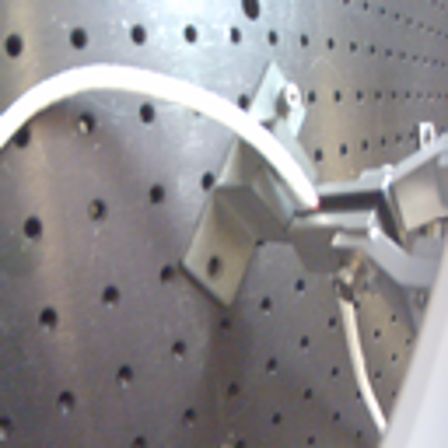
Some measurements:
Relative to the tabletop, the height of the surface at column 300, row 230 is 4.3 centimeters.
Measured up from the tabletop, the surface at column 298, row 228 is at 4.2 centimeters.
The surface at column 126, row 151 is 0.0 centimeters above the tabletop.
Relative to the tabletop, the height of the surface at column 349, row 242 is 6.5 centimeters.
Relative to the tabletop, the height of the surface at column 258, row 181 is 2.7 centimeters.
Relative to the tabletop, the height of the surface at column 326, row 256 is 5.0 centimeters.
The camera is 12.9 centimeters above the tabletop.
